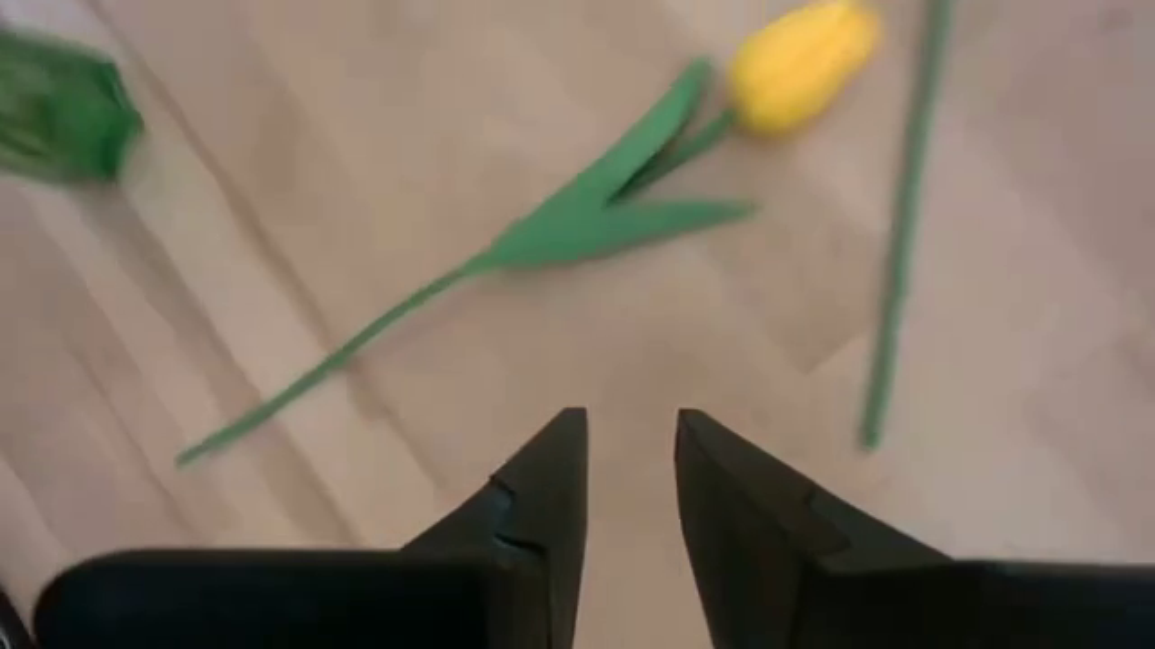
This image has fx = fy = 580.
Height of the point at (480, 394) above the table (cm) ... 0.0
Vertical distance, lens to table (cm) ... 22.5
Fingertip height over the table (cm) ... 11.6
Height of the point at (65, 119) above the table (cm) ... 2.2
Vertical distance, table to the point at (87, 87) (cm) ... 1.7
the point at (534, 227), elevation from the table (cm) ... 1.8
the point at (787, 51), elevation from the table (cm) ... 3.4
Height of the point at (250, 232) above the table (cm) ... 0.0
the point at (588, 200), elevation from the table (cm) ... 1.5
